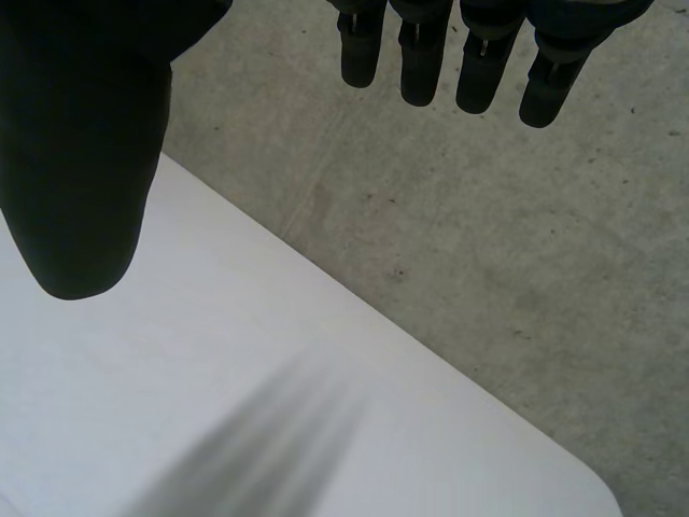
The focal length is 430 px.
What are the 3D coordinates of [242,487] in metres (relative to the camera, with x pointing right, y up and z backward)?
(-0.072, -0.170, -0.309)

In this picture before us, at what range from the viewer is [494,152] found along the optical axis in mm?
620

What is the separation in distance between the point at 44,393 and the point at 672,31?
76.2 cm

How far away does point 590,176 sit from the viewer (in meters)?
0.584

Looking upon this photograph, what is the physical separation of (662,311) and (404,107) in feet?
1.538

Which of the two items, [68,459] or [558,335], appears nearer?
[68,459]

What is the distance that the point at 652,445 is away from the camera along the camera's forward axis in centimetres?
61.4

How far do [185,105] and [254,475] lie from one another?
0.682 metres

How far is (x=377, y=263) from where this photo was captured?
71.2 cm

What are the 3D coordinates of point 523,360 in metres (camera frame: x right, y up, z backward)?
(0.284, -0.164, -0.657)

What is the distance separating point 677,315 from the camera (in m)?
0.576

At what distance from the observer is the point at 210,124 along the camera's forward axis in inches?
30.50

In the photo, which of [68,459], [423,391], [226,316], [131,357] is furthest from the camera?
[423,391]

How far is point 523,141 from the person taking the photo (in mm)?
605

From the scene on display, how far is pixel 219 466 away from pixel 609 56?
65.6 cm

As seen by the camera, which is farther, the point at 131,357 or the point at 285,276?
the point at 285,276

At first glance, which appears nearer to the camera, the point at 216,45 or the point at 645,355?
the point at 645,355

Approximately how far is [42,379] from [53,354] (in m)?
0.025

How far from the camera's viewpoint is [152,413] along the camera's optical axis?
32.1cm

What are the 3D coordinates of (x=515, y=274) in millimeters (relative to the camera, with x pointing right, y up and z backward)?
(263, -29, -639)

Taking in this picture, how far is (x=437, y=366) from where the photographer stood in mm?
661

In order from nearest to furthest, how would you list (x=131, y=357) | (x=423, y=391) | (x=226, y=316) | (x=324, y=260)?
1. (x=131, y=357)
2. (x=226, y=316)
3. (x=423, y=391)
4. (x=324, y=260)

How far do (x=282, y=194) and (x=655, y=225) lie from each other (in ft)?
1.843
